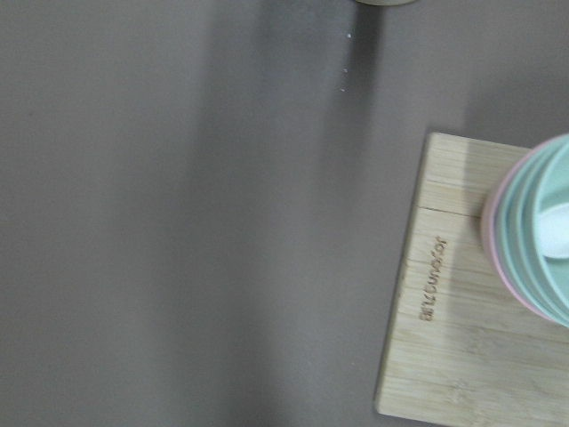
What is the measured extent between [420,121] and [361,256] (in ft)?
0.41

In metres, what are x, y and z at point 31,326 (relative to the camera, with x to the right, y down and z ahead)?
(-0.222, 0.100, 0.359)

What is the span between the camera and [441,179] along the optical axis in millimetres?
336

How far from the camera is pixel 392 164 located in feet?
1.15

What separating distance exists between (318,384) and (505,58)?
1.055 ft

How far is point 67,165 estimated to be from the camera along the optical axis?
358mm

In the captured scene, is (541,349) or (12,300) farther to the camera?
(12,300)

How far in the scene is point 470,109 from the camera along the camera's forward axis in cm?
35.0

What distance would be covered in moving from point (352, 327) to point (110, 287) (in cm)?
21.2

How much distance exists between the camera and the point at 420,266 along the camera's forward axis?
0.34 metres

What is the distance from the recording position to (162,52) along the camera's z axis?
0.36 meters

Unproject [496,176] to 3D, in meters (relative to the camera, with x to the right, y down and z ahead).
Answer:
(0.172, -0.029, 0.336)

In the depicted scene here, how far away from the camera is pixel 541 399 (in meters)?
0.34

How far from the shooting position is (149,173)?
14.03 inches

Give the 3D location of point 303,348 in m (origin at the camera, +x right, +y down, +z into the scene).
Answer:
(0.015, 0.117, 0.354)

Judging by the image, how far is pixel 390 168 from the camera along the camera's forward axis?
352 millimetres

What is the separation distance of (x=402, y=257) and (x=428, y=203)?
50mm

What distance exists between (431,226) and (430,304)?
64 mm

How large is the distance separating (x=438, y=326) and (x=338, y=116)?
7.65 inches
